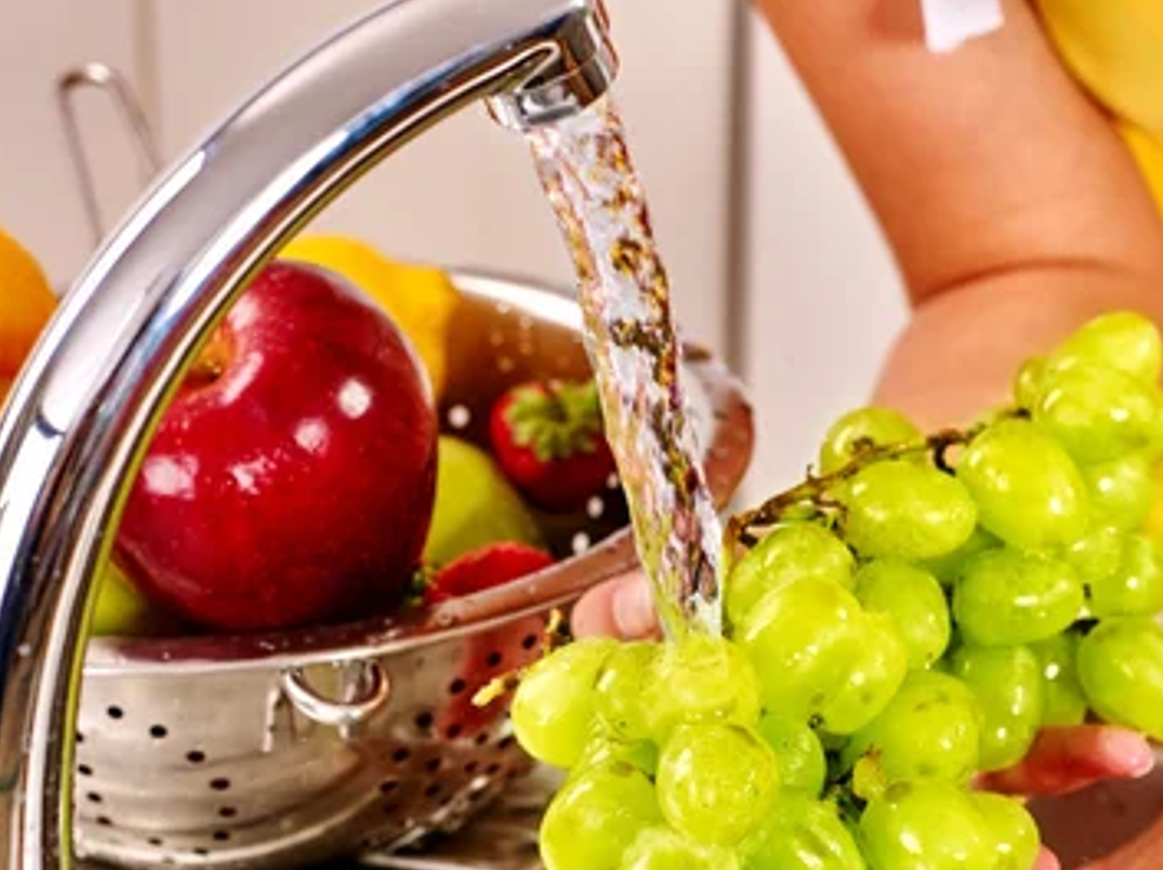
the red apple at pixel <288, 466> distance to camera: 927 mm
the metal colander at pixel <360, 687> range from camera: 924 mm
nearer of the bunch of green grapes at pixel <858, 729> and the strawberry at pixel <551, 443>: the bunch of green grapes
